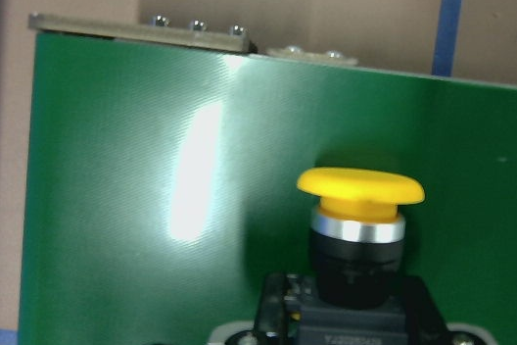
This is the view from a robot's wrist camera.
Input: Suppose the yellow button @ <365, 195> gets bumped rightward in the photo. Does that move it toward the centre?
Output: No.
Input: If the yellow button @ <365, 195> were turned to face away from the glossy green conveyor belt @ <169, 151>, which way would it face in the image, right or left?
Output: Right.
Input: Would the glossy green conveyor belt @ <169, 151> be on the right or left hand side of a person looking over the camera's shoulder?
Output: Left.
